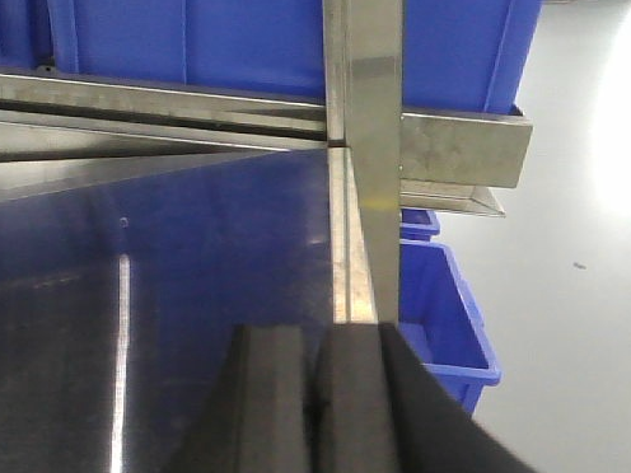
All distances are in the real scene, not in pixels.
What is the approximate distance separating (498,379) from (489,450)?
92.5 centimetres

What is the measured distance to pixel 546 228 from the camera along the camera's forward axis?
2.34 metres

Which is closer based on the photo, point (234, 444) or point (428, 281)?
point (234, 444)

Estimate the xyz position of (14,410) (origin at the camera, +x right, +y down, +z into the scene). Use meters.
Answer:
(-0.132, 0.076, 0.284)

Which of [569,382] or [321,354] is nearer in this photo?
[321,354]

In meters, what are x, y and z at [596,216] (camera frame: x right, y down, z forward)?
(1.064, -0.077, 2.420)

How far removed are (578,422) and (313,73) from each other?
125.7 cm

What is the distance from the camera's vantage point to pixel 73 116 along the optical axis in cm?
58.5

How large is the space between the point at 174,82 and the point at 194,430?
1.757 feet

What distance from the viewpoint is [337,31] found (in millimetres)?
483

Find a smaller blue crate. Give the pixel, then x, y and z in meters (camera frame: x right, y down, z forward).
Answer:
[448, 321], at (0.247, 0.157, 1.189)

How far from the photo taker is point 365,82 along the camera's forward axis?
51.2 centimetres

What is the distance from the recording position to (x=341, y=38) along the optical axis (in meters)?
0.49

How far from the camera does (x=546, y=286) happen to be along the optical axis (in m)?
2.01

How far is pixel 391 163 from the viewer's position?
0.57 m

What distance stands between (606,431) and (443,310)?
0.57 meters

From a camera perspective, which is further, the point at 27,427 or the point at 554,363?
the point at 554,363

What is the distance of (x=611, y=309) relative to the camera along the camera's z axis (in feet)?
6.25
